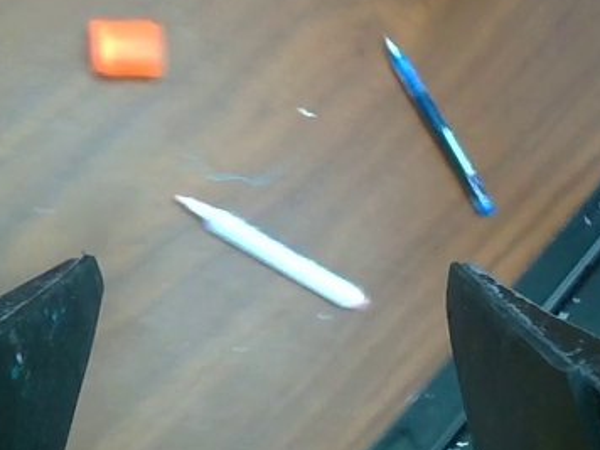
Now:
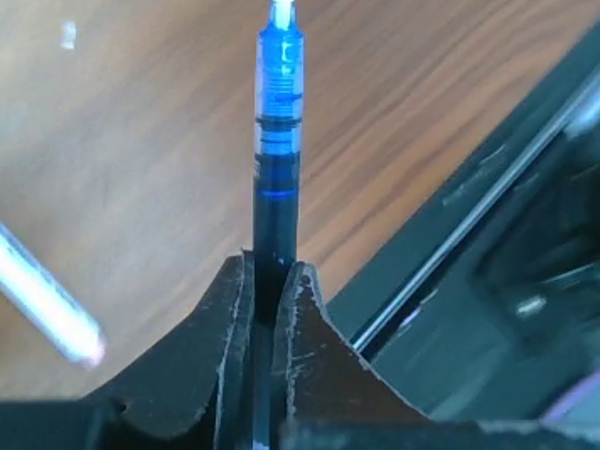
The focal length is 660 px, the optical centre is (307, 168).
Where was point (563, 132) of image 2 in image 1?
out of view
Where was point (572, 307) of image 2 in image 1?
out of view
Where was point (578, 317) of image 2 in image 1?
out of view
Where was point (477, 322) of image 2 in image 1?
out of view
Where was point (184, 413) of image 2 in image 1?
on the gripper
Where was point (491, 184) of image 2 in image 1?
out of view
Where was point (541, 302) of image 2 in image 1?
out of view
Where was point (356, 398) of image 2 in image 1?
on the gripper
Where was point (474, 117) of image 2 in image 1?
out of view
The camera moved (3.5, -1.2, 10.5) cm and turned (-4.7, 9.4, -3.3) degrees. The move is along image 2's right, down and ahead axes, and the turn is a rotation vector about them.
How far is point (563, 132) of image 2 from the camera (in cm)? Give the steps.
Same point in image 1: out of view, so can't triangulate
Estimated depth ~ 40.9 cm
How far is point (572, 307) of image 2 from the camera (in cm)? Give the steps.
Same point in image 1: out of view, so can't triangulate
Estimated depth ~ 39.6 cm
